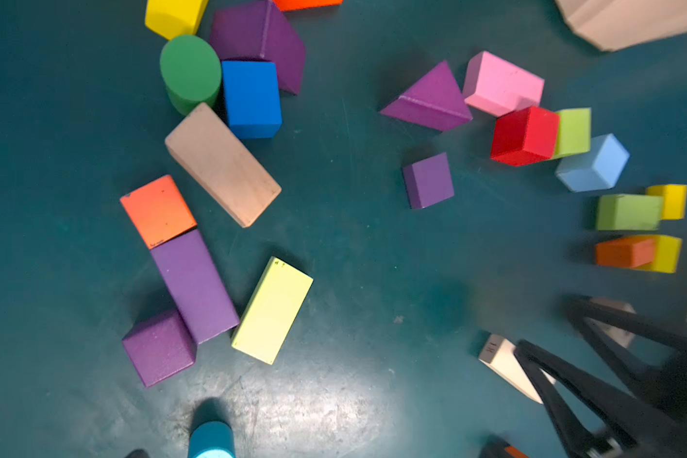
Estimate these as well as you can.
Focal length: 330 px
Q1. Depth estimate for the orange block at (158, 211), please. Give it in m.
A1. 0.185 meters

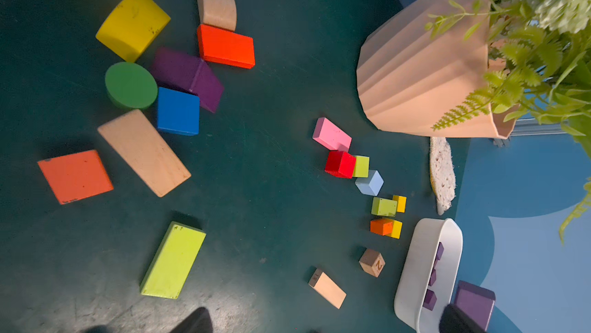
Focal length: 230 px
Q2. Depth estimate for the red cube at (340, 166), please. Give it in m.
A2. 0.315 meters

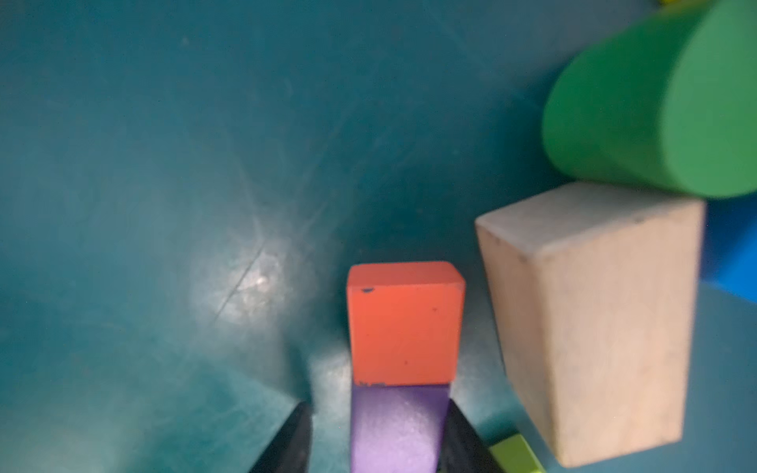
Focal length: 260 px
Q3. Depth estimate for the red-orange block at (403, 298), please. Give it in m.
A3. 0.067 meters

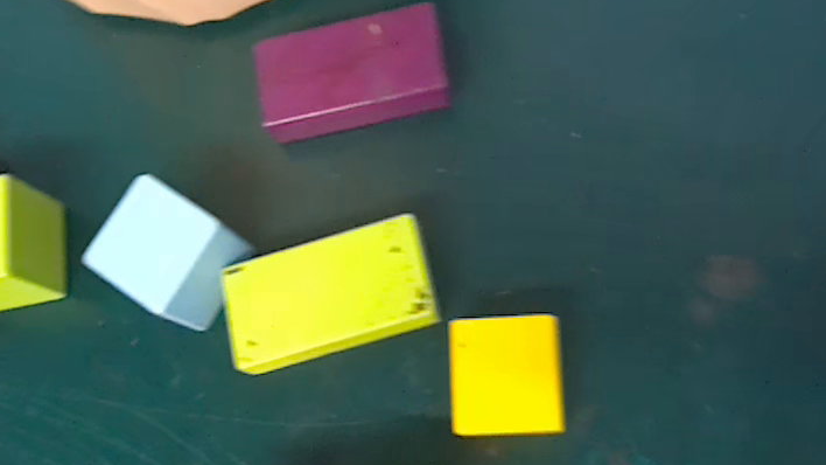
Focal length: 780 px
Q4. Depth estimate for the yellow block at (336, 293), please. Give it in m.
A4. 0.230 meters

